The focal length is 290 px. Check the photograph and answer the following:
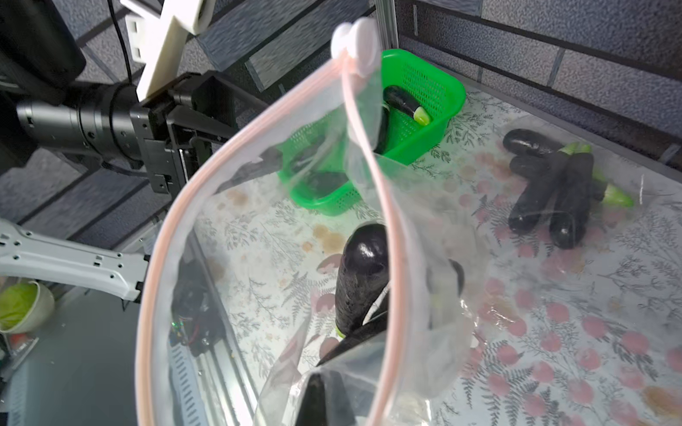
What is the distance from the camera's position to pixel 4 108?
206 millimetres

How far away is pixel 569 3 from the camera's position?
49.9 cm

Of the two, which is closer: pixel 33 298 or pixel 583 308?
pixel 583 308

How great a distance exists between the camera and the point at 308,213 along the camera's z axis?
2.039ft

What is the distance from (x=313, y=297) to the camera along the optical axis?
522 millimetres

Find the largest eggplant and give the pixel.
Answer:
[362,272]

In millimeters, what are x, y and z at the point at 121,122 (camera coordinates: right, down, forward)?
(-171, -65, 216)

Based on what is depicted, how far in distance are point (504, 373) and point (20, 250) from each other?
667 millimetres

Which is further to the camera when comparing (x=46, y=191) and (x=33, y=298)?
(x=33, y=298)

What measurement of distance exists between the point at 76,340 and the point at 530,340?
0.885 meters

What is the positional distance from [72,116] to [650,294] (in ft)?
2.200

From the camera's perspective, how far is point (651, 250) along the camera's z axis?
0.438 metres

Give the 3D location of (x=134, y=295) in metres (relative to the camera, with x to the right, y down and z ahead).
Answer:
(-0.329, 0.124, 0.436)

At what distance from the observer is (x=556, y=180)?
1.554 feet

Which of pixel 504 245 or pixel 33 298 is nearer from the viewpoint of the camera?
pixel 504 245

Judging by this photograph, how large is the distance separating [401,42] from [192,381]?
0.922 metres

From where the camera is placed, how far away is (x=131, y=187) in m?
0.680

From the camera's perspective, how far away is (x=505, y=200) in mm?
530
